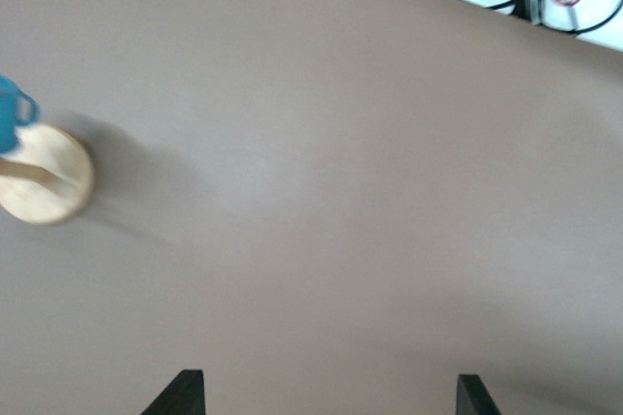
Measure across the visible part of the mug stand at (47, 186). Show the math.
Real size ≈ 12.8 cm
Opposite edges: (47, 125), (47, 223)
Size in pixels = 223 - 125 = 98 px
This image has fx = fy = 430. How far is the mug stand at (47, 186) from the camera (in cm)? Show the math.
Distance = focal length · real size / size in pixels = 430 · 12.8 / 98 = 56.2 cm
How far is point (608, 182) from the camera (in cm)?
57.0
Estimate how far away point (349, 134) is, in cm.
56.9
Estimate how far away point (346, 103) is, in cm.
56.8
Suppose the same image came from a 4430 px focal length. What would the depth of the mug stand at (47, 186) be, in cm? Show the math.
Distance = focal length · real size / size in pixels = 4430 · 12.8 / 98 = 578.6 cm
